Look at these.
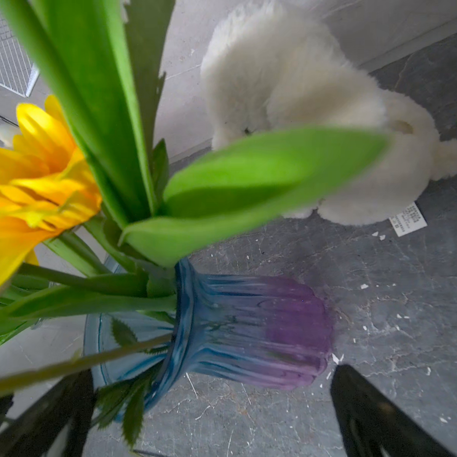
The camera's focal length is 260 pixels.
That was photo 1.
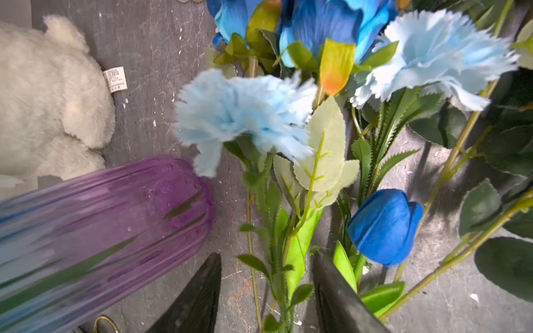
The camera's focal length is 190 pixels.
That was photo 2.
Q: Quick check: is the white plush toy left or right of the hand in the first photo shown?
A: Right
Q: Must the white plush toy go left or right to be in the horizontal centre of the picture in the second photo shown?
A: Right
